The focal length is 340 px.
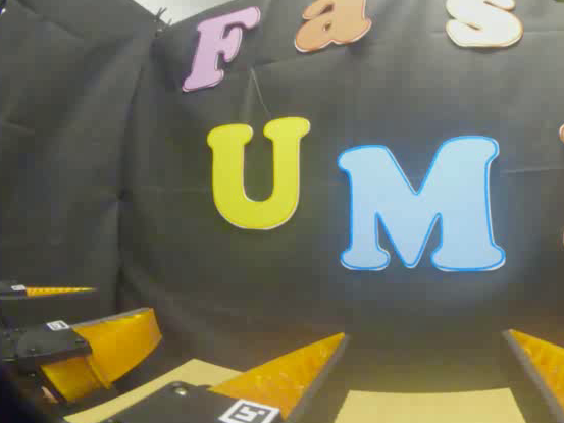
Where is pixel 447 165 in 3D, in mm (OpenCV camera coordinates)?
(313, -100, 561)

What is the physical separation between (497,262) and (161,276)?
0.86 metres

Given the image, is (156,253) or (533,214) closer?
(533,214)

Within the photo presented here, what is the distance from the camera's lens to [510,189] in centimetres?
50.6

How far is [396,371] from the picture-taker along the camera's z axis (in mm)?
627

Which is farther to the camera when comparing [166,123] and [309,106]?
[166,123]

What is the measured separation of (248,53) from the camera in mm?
796

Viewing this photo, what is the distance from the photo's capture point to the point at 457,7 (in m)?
0.53

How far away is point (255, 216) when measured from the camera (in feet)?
2.54

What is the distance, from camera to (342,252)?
2.203ft

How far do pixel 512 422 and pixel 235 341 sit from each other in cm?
68.2

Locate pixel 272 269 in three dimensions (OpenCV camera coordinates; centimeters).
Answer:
(-2.7, 14.8, 75.0)

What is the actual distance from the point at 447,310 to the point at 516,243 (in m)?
0.21

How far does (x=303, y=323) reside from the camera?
0.72 m

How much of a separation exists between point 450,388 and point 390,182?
55.0 centimetres

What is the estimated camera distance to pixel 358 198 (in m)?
0.65

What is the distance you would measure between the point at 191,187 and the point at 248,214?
0.662 ft

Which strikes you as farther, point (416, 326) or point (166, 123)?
point (166, 123)

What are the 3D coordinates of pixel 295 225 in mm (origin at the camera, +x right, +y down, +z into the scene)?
(28, 35, 718)

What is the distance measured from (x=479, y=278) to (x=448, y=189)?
0.22 m

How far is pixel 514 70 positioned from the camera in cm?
48.7
